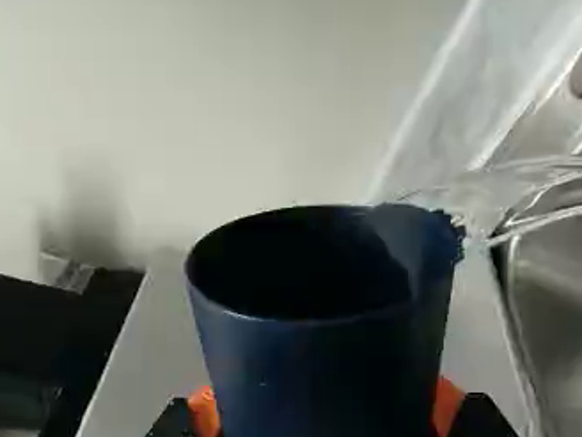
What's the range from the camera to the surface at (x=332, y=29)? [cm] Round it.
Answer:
45 cm
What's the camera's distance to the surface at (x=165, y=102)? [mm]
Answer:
519 mm
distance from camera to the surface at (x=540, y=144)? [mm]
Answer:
381 mm
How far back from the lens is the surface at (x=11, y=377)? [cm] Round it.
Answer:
42 cm
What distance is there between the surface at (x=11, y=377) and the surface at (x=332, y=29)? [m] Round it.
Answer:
0.47 m
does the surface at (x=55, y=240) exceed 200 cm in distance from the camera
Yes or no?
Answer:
no
